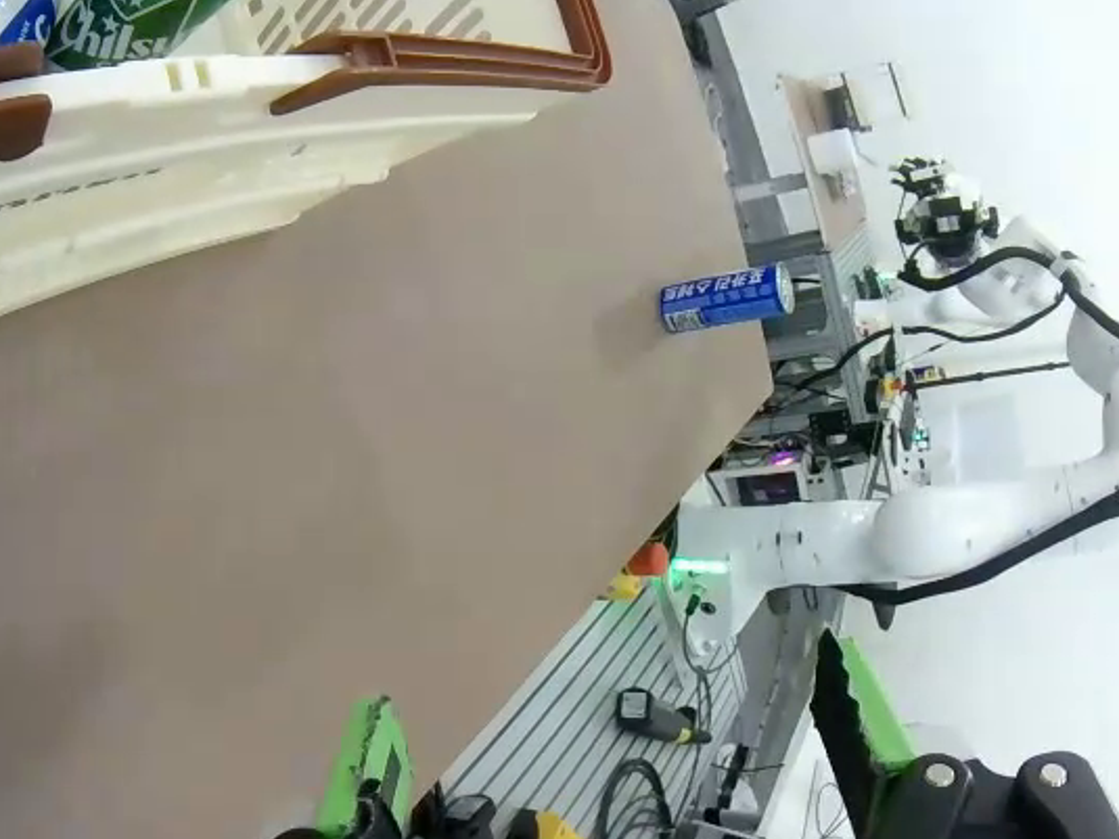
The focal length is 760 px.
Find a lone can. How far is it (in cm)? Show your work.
Pixel: (726, 298)
Edges: (660, 308), (791, 289)
Apparent size = sqrt((791 - 660)^2 + (308 - 289)^2) = 132 px
True size: about 13.3 cm
Distance = focal length * true size / apparent size = 760 * 13.3 / 132 = 76.6 cm
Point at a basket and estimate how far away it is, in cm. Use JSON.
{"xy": [206, 130], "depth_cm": 15.6}
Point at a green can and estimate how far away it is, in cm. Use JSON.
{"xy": [130, 15], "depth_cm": 20.9}
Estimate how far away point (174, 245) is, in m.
0.299
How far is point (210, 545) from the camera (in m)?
0.332
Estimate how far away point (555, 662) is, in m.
0.802
